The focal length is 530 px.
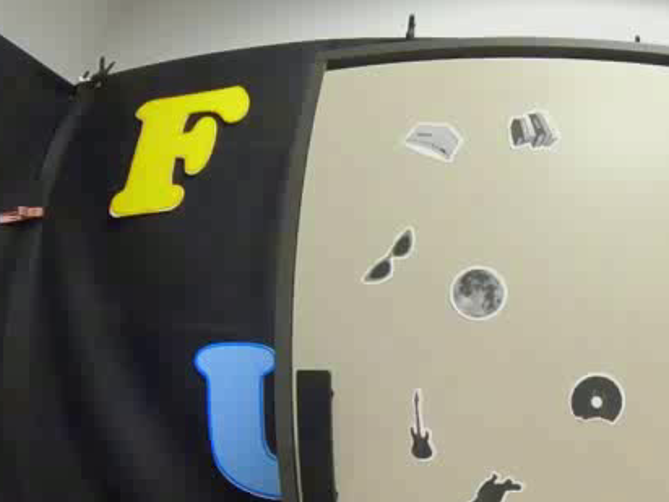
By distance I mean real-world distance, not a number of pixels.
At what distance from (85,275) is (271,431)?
0.52 metres

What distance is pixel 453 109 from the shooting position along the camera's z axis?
18.12 inches

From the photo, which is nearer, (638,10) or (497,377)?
(497,377)

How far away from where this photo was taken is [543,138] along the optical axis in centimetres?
42.2

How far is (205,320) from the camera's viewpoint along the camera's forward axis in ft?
3.05

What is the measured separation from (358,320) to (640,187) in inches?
10.59

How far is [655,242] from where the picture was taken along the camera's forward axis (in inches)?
14.18

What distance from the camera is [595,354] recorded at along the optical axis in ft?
1.16

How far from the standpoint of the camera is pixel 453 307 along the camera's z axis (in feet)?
1.33

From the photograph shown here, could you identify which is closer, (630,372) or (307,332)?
(630,372)

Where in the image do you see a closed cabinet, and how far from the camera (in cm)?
(499, 398), 37.2 cm

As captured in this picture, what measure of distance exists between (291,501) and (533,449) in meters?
0.21

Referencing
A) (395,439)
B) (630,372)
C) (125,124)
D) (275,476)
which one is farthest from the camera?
(125,124)

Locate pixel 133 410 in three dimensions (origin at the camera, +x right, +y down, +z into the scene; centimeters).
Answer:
(-40.2, 30.2, 90.6)

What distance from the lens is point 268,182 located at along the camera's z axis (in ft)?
3.37

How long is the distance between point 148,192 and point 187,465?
0.59m

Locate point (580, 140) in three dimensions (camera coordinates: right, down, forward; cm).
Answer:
(20.1, -11.7, 40.9)

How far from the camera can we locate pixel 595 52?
43.1 cm
